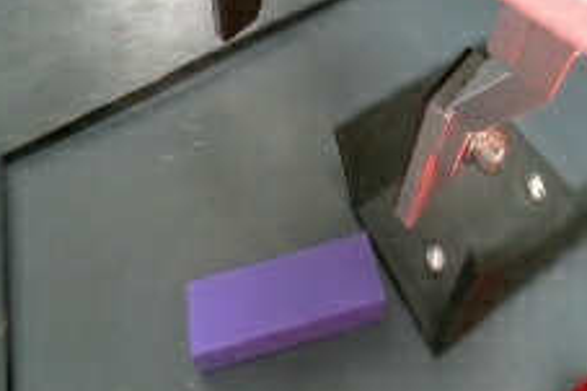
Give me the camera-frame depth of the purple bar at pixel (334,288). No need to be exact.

21 centimetres

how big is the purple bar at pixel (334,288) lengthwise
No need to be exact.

10 centimetres

